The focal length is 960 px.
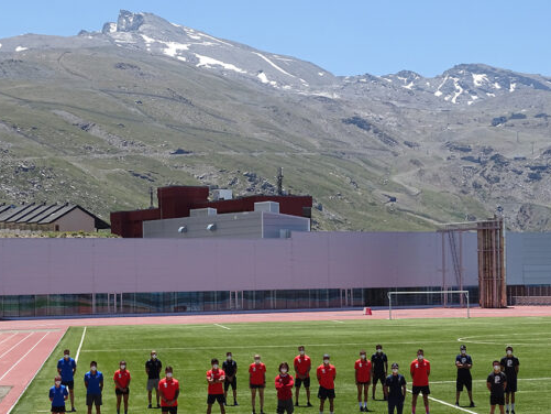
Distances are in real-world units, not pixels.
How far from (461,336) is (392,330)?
26.3 ft

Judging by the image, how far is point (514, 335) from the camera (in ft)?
234

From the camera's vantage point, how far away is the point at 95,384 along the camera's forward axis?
33.7 m

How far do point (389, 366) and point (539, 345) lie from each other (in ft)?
53.3

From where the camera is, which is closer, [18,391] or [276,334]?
[18,391]

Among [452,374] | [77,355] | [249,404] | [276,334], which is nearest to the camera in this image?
[249,404]

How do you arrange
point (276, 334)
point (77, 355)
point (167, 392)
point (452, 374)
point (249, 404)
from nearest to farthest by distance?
point (167, 392) → point (249, 404) → point (452, 374) → point (77, 355) → point (276, 334)

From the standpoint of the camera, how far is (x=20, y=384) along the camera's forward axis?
44124 millimetres

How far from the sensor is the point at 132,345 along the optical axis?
65.5 m

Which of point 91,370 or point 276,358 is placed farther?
point 276,358

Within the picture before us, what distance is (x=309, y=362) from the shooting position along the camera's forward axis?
3646cm

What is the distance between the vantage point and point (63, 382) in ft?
121

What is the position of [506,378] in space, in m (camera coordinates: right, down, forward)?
(8.28, 6.13, 34.20)

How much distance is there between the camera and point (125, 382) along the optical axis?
3446 cm

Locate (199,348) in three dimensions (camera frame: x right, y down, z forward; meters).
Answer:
(-4.95, 9.22, 62.43)

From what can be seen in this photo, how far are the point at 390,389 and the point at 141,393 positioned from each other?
44.1ft

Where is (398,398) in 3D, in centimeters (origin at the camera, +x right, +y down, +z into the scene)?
(407, 630, 3154)

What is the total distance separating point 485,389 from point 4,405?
2000 cm

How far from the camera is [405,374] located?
1834 inches

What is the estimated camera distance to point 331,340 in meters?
67.5

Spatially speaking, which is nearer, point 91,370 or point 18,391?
point 91,370

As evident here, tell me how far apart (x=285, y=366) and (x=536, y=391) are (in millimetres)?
14050

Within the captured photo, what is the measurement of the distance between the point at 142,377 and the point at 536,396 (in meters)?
18.8
